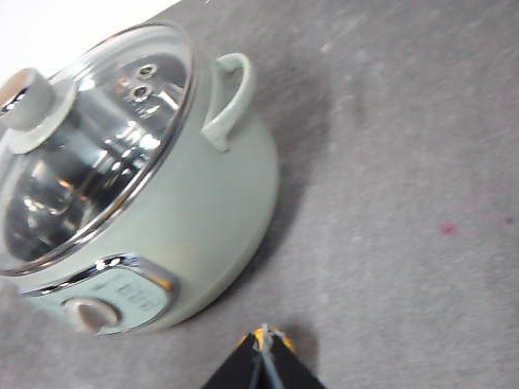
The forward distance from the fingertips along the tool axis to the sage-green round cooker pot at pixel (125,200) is 19.2 centimetres.
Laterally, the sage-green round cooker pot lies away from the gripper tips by 9.1 centimetres to the left.
